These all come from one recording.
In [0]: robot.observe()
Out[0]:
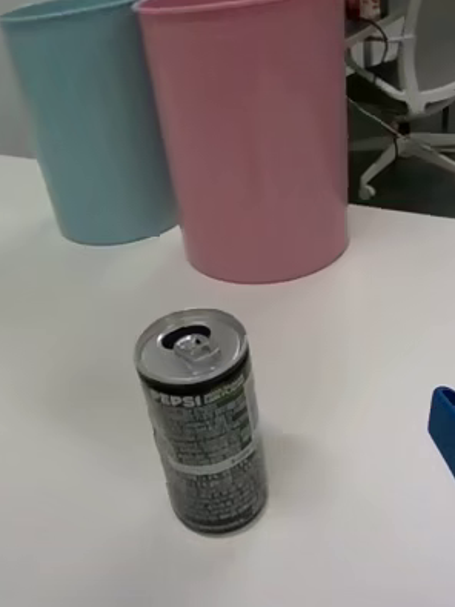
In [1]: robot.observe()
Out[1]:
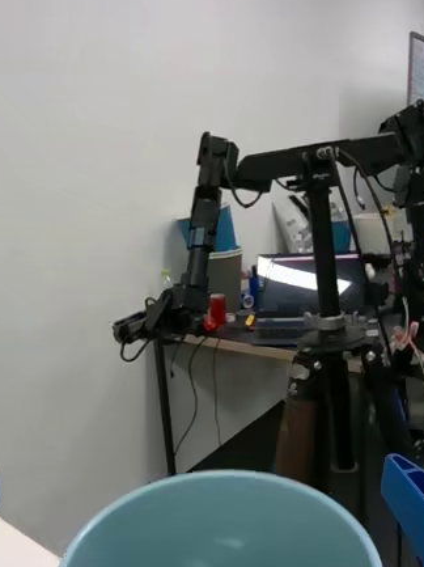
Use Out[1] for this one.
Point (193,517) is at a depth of 32.1 centimetres.
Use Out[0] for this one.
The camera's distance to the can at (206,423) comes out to 26.9 centimetres.
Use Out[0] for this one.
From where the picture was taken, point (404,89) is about 223.5 centimetres away.
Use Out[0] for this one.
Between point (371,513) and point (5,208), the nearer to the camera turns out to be point (371,513).
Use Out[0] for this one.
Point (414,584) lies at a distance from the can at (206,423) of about 11.7 centimetres.
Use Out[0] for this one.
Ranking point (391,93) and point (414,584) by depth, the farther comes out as point (391,93).
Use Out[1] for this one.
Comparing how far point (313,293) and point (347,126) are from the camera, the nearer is point (313,293).
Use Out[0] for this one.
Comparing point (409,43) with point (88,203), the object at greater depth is point (409,43).
